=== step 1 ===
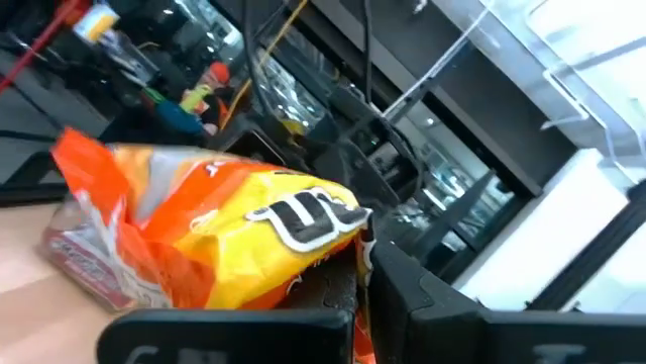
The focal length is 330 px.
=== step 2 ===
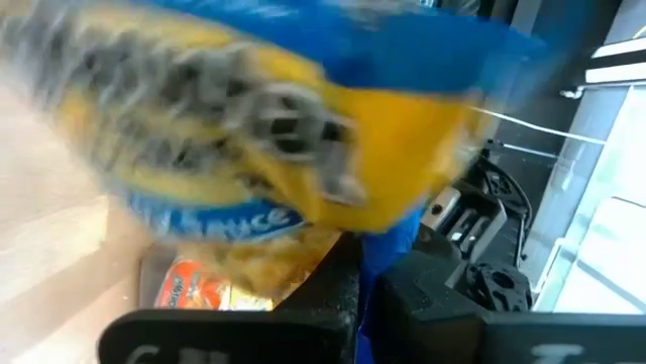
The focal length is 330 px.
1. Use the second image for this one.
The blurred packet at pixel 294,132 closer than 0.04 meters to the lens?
Nope
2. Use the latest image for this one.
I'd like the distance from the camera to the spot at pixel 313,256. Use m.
Maybe 0.09 meters.
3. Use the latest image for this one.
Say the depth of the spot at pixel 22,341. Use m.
About 0.22 meters from the camera.
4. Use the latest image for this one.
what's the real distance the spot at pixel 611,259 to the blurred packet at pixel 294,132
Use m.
It's about 3.28 meters.
